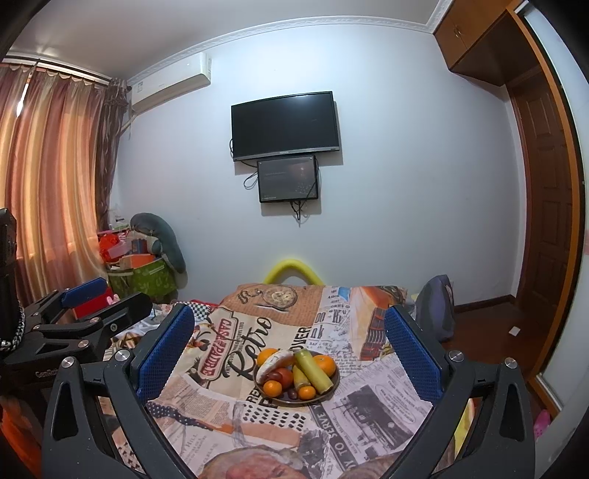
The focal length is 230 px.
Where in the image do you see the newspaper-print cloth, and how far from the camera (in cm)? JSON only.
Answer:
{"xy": [368, 412], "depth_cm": 33.1}

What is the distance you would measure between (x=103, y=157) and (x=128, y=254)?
100.3 cm

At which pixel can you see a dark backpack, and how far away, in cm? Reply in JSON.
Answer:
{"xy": [434, 306], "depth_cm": 124.7}

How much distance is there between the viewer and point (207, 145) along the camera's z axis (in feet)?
5.11

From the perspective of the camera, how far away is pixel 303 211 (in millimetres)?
1538

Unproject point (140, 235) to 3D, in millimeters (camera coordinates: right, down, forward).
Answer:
(-1188, -68, 1556)

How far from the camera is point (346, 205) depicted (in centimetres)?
147.9

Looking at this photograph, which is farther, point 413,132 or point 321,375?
point 413,132

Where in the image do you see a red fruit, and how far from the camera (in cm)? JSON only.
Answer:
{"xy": [285, 374], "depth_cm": 41.9}

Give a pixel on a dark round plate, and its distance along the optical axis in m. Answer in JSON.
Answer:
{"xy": [329, 391], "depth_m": 0.388}

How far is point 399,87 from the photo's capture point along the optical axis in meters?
1.23

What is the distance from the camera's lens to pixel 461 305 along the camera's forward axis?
145.1cm

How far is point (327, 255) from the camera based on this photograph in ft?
5.14

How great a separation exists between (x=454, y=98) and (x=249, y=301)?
2.01 metres

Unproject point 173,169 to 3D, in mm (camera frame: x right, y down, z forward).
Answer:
(-944, -615, 1637)

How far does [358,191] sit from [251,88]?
1117 millimetres

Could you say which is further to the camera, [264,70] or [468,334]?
[264,70]

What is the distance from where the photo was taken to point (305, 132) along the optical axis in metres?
1.36

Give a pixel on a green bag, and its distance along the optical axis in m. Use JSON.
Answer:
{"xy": [147, 276], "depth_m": 1.437}

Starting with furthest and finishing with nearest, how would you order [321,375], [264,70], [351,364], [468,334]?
1. [264,70]
2. [468,334]
3. [351,364]
4. [321,375]

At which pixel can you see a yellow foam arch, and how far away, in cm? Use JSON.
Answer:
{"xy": [294, 271], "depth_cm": 160.3}

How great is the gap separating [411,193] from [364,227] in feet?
1.38

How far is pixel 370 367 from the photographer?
1.515ft
